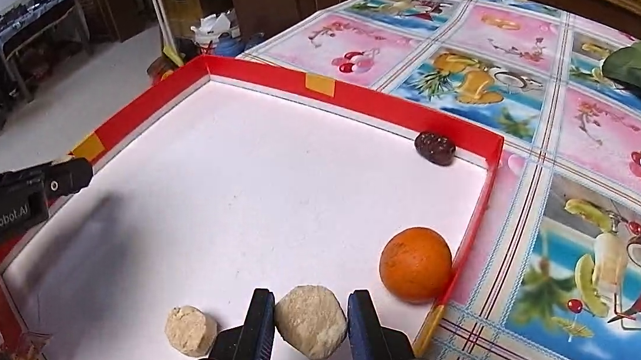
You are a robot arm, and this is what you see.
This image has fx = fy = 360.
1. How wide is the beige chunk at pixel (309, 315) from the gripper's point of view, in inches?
Close to 1.0 in.
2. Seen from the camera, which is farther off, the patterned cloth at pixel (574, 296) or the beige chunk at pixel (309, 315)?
Probably the patterned cloth.
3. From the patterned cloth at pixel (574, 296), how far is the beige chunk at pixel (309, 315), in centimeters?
That's roughly 14.6 cm.
